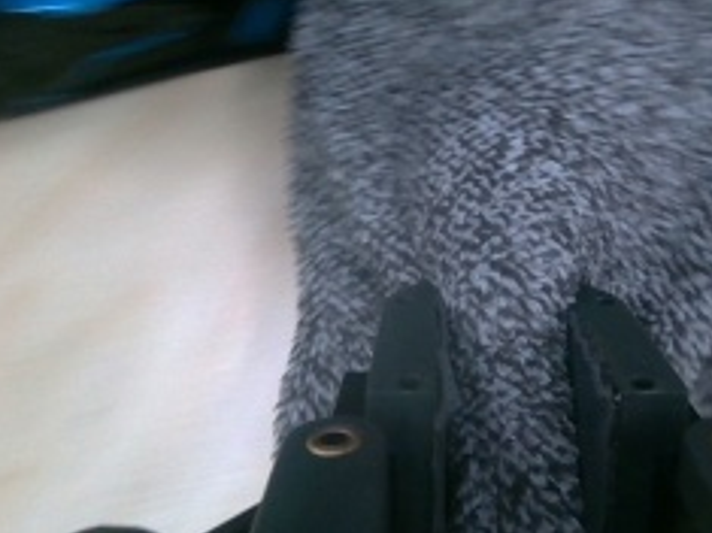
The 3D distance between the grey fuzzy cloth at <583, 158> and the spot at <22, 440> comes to 114 millimeters.
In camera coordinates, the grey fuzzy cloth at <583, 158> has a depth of 109 millimeters.
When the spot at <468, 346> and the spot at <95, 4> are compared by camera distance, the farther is the spot at <95, 4>.
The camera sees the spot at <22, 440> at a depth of 128 millimeters.
